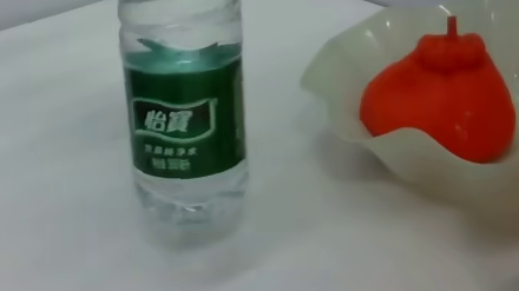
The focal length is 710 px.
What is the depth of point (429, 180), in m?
0.392
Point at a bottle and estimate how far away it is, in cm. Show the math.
Pixel: (178, 12)
Edge pixels: (120, 44), (241, 39)
Size in pixels = √((241 - 120)² + (44 - 39)²) = 121 px
Physical size ≈ 5.9 cm
Depth = focal length · physical size / size in pixels = 710 · 5.9 / 121 = 34.6 cm
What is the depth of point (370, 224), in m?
0.394
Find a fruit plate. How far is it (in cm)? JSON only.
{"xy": [517, 28], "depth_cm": 49.5}
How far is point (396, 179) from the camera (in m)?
0.427
